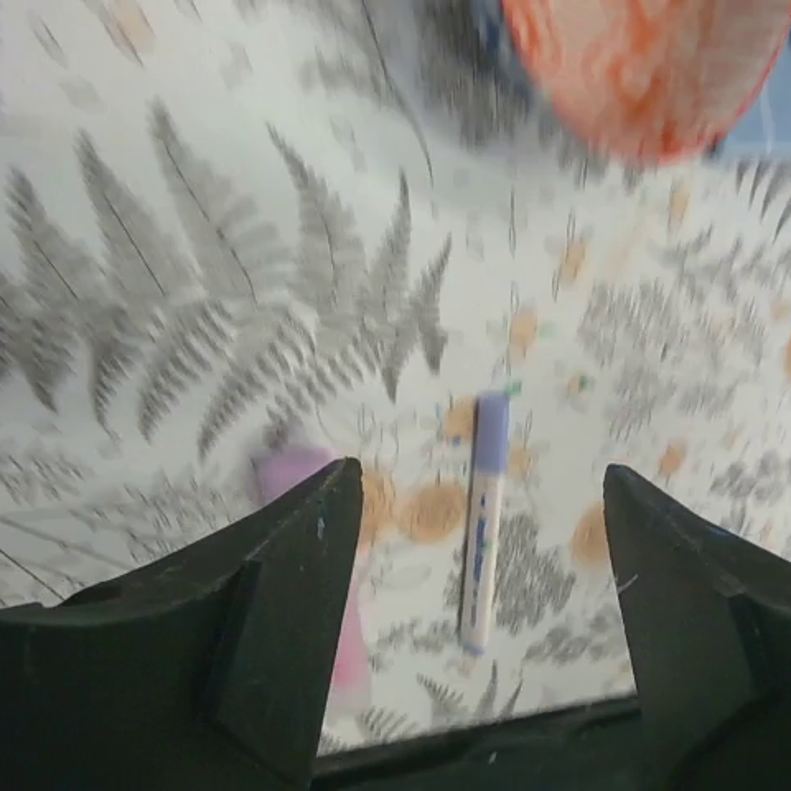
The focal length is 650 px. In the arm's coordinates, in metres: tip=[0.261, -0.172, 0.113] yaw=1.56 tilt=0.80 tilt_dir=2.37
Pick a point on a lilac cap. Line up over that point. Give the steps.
Lilac cap: pixel (493, 404)
Going straight down, the gripper lands at: (329, 385)
Offset right in the image ≈ 0.064 m
Offset up in the image ≈ -0.018 m
Image right, in the arm's axes = (cos(yaw), sin(yaw)) = (cos(1.56), sin(1.56)) = (0.011, 1.000)
Image up, in the arm's axes = (-sin(yaw), cos(yaw)) = (-1.000, 0.011)
Move = offset right × image right + offset up × image up = 0.064 × (0.011, 1.000) + (-0.018) × (-1.000, 0.011) = (0.019, 0.064) m
New position = tip + move = (0.261, -0.172) + (0.019, 0.064) = (0.280, -0.108) m
Distance to move = √(0.019² + 0.064²) = 0.067 m
Lined up before the move (within 0.02 m)? 0.067 ≥ 0.02, so no
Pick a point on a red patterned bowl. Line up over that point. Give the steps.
Red patterned bowl: pixel (651, 78)
Going straight down, the gripper lands at: (329, 385)
Offset right in the image ≈ 0.109 m
Offset up in the image ≈ 0.099 m
Image right, in the arm's axes = (cos(yaw), sin(yaw)) = (cos(1.56), sin(1.56)) = (0.011, 1.000)
Image up, in the arm's axes = (-sin(yaw), cos(yaw)) = (-1.000, 0.011)
Move = offset right × image right + offset up × image up = 0.109 × (0.011, 1.000) + 0.099 × (-1.000, 0.011) = (-0.098, 0.110) m
New position = tip + move = (0.261, -0.172) + (-0.098, 0.110) = (0.163, -0.062) m
Distance to move = √((-0.098)² + 0.110²) = 0.147 m
Lined up before the move (within 0.02 m)? 0.147 ≥ 0.02, so no
